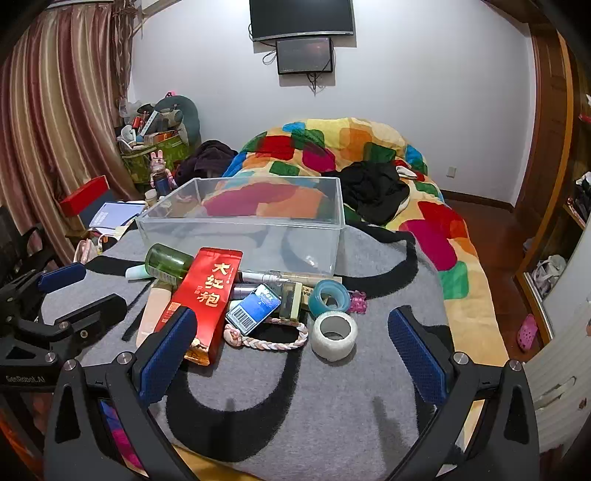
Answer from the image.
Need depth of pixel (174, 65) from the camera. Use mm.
Roughly 1336 millimetres.

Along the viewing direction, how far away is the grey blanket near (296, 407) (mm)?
141 millimetres.

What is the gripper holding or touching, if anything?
Nothing; its jaws are open.

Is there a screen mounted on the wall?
Yes, there are dark screens mounted on the back wall.

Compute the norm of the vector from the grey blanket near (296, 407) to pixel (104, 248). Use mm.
They're about 786 millimetres apart.

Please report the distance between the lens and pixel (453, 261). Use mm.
Looks like 430 millimetres.

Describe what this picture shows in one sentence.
Robot gripper jaws reach toward a pile of small items and a clear plastic bin on a grey and black blanket, in a bedroom with a colourful quilt and striped curtains.

